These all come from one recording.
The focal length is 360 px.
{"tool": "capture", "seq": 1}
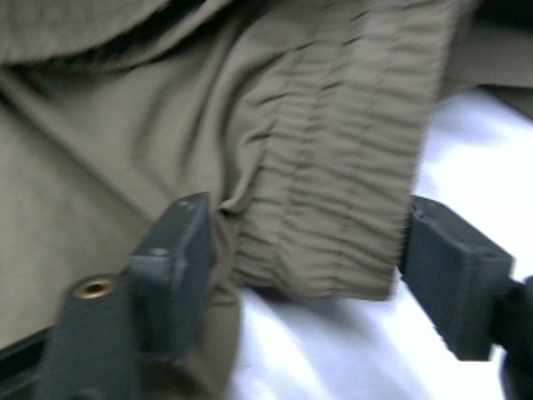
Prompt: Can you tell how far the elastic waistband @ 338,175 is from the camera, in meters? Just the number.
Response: 0.095

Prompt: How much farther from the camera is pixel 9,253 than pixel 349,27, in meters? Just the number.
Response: 0.022

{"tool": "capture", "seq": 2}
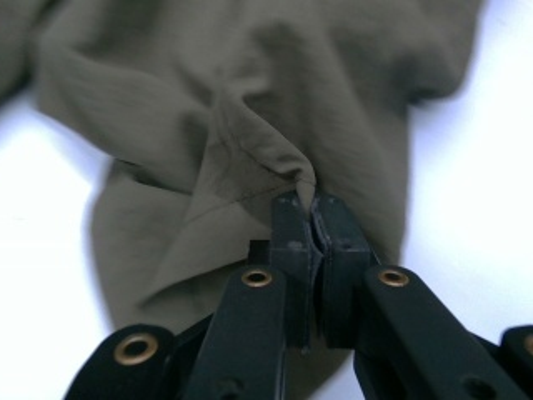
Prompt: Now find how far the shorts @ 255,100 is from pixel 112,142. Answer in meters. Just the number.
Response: 0.056

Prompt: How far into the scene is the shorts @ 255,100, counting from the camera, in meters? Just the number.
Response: 0.132

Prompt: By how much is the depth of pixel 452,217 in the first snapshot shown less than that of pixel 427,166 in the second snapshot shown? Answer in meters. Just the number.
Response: 0.101

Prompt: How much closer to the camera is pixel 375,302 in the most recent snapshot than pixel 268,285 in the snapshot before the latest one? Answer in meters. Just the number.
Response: 0.046

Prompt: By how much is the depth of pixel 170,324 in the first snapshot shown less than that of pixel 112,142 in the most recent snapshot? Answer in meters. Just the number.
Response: 0.068

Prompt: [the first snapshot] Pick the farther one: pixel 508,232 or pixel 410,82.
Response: pixel 508,232

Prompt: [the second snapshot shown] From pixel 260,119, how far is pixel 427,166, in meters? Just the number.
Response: 0.104

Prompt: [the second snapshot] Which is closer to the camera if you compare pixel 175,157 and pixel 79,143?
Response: pixel 175,157

